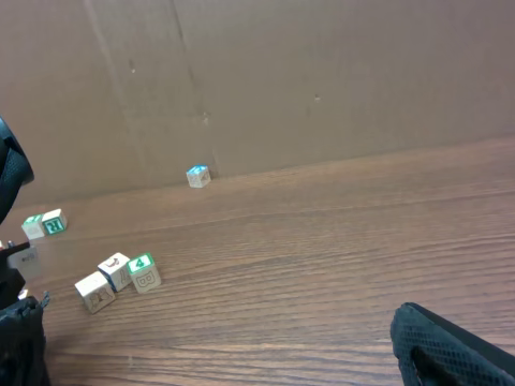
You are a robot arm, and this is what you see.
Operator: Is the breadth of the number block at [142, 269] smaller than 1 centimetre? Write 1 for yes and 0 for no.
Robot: 0
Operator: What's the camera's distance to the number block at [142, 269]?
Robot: 15.5 inches or so.
